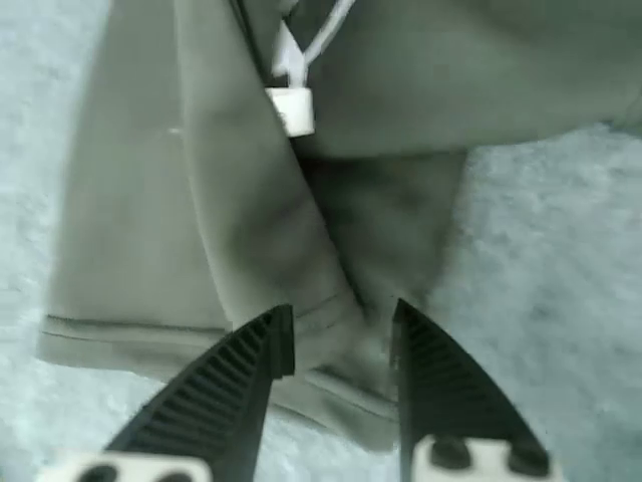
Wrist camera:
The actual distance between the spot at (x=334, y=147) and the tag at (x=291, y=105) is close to 18 mm.
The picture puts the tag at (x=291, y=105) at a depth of 142 mm.
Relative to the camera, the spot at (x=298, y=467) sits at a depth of 174 mm.
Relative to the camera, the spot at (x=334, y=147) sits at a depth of 145 mm.
